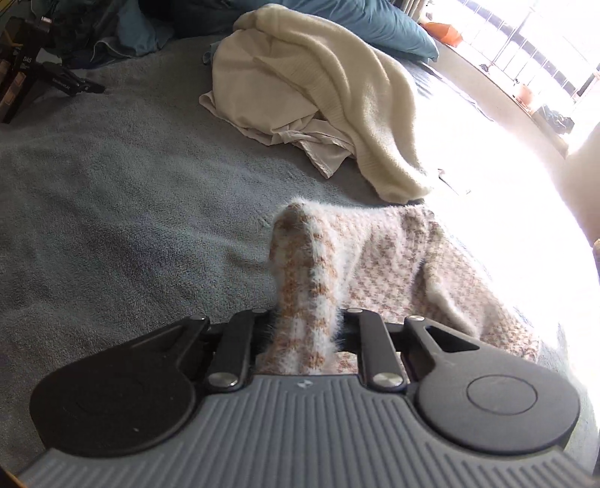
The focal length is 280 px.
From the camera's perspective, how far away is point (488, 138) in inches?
30.98

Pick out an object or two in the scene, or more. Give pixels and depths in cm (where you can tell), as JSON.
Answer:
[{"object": "teal pillow", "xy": [375, 22], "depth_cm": 64.6}, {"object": "sunlit barred window", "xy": [543, 48]}, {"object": "grey fleece blanket", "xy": [111, 195], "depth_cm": 24.4}]

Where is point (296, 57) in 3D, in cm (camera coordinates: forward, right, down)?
(36.4, -1.5, -27.5)

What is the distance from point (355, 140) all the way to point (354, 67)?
5.16 inches

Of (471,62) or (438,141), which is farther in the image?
(471,62)

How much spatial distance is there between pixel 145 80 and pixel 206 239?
1.139 ft

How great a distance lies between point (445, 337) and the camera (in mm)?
78

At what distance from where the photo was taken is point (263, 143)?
362mm

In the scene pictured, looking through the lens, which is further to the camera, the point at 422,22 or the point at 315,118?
the point at 422,22

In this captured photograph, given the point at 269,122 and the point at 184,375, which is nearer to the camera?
the point at 184,375

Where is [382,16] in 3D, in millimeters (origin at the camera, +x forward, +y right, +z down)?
(655, 240, -696)

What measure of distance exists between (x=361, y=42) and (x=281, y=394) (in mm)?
486

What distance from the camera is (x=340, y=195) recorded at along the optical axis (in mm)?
353

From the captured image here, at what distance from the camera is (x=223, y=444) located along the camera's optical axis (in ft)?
0.133

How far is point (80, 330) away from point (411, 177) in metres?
0.410

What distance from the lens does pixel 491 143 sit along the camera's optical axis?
77.2 centimetres

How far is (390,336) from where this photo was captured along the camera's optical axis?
0.084 meters

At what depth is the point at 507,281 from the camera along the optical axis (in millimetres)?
361
